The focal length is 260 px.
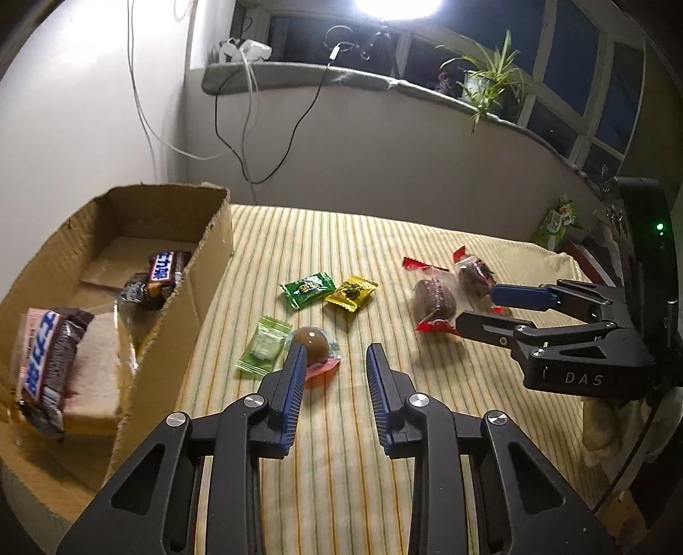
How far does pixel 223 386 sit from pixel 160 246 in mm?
164

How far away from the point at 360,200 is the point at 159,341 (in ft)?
2.05

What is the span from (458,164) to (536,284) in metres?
0.45

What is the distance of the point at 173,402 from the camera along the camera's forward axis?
126 mm

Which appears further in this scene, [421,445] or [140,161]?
[140,161]

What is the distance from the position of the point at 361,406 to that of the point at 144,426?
129 mm

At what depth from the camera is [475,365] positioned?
19.2 cm

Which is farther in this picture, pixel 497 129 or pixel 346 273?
pixel 497 129

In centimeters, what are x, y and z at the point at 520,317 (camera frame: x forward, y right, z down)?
(24.1, 20.6, 3.8)

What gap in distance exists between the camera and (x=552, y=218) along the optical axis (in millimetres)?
705

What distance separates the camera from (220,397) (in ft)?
0.47

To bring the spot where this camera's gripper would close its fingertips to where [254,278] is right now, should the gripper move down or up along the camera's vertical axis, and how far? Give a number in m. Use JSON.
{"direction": "up", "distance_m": 0.039}

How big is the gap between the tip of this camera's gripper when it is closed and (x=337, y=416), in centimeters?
5.1

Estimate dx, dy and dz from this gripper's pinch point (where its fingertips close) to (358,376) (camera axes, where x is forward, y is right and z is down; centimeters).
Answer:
(4.2, 1.5, 2.9)

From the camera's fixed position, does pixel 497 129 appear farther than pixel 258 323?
Yes

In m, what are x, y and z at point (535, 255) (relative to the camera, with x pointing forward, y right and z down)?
(0.349, 0.335, -0.048)

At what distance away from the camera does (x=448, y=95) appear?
968 millimetres

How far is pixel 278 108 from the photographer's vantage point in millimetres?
473

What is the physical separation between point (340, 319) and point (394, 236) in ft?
0.47

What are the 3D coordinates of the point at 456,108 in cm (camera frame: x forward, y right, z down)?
(49.0, 29.5, -43.2)

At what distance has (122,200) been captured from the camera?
0.647ft

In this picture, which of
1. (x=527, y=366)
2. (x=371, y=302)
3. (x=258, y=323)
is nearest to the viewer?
(x=527, y=366)

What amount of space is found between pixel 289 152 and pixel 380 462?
60.6cm

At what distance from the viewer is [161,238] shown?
22.9 cm

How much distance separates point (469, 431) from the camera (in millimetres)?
63

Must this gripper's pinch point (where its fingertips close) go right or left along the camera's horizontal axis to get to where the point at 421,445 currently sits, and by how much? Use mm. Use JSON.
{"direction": "right", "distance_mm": 25}

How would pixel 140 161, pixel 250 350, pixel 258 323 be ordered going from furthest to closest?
1. pixel 140 161
2. pixel 258 323
3. pixel 250 350
